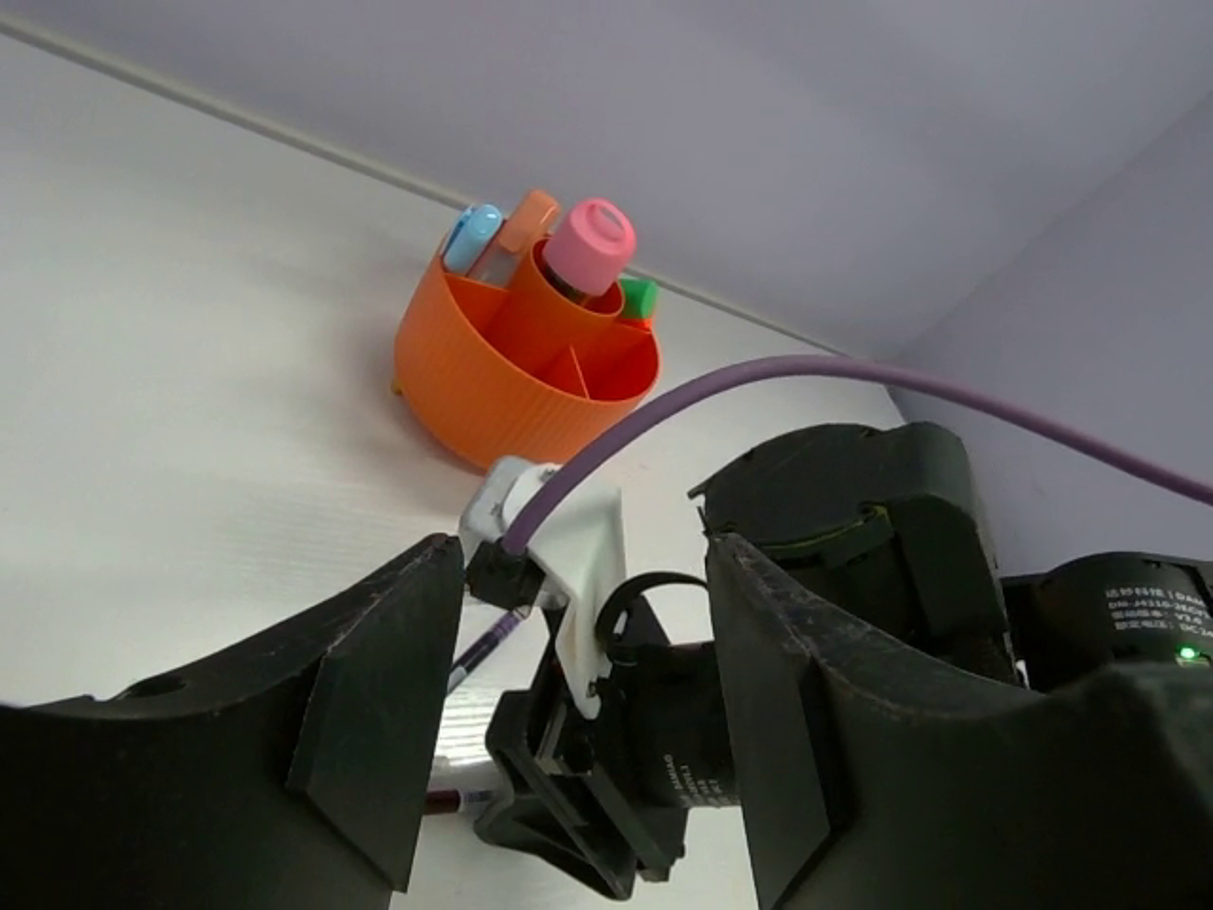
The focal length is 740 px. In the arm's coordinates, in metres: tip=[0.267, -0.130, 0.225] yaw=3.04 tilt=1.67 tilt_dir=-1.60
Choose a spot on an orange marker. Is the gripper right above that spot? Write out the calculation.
Orange marker: pixel (535, 213)
Spot straight below the gripper: (286, 860)
Error right in the picture ≈ 0.008 m
Error up in the picture ≈ 0.311 m
Picture right, in the arm's axes = (cos(yaw), sin(yaw)) = (cos(3.04), sin(3.04)) = (-0.995, 0.101)
Picture up, in the arm's axes = (-sin(yaw), cos(yaw)) = (-0.101, -0.995)
Move = error right · picture right + error up · picture up = 0.008 · (-0.995, 0.101) + 0.311 · (-0.101, -0.995) = (-0.039, -0.309) m
New position = tip + move = (0.267, -0.130) + (-0.039, -0.309) = (0.228, -0.439) m
Distance to move = √((-0.039)² + (-0.309)²) = 0.311 m
Lined up (within 0.02 m)? 0.311 ≥ 0.02, so no
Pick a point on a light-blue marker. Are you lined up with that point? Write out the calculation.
Light-blue marker: pixel (470, 236)
Spot straight below the gripper: (286, 860)
Error right in the picture ≈ -0.023 m (measured parallel to the ground, though from here the point appears right of the landing spot)
Error up in the picture ≈ 0.254 m
Picture right, in the arm's axes = (cos(yaw), sin(yaw)) = (cos(3.04), sin(3.04)) = (-0.995, 0.101)
Picture up, in the arm's axes = (-sin(yaw), cos(yaw)) = (-0.101, -0.995)
Move = error right · picture right + error up · picture up = -0.023 · (-0.995, 0.101) + 0.254 · (-0.101, -0.995) = (-0.003, -0.255) m
New position = tip + move = (0.267, -0.130) + (-0.003, -0.255) = (0.264, -0.385) m
Distance to move = √((-0.003)² + (-0.255)²) = 0.255 m
Lined up (within 0.02 m)? 0.255 ≥ 0.02, so no
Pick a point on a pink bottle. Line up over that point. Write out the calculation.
Pink bottle: pixel (590, 245)
Spot straight below the gripper: (286, 860)
Error right in the picture ≈ 0.036 m
Error up in the picture ≈ 0.272 m
Picture right, in the arm's axes = (cos(yaw), sin(yaw)) = (cos(3.04), sin(3.04)) = (-0.995, 0.101)
Picture up, in the arm's axes = (-sin(yaw), cos(yaw)) = (-0.101, -0.995)
Move = error right · picture right + error up · picture up = 0.036 · (-0.995, 0.101) + 0.272 · (-0.101, -0.995) = (-0.063, -0.267) m
New position = tip + move = (0.267, -0.130) + (-0.063, -0.267) = (0.204, -0.397) m
Distance to move = √((-0.063)² + (-0.267)²) = 0.274 m
Lined up before moving (within 0.02 m)? 0.274 ≥ 0.02, so no
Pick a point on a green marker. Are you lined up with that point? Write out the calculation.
Green marker: pixel (639, 296)
Spot straight below the gripper: (286, 860)
Error right in the picture ≈ 0.087 m
Error up in the picture ≈ 0.305 m
Picture right, in the arm's axes = (cos(yaw), sin(yaw)) = (cos(3.04), sin(3.04)) = (-0.995, 0.101)
Picture up, in the arm's axes = (-sin(yaw), cos(yaw)) = (-0.101, -0.995)
Move = error right · picture right + error up · picture up = 0.087 · (-0.995, 0.101) + 0.305 · (-0.101, -0.995) = (-0.117, -0.295) m
New position = tip + move = (0.267, -0.130) + (-0.117, -0.295) = (0.150, -0.425) m
Distance to move = √((-0.117)² + (-0.295)²) = 0.317 m
Lined up (within 0.02 m)? 0.317 ≥ 0.02, so no
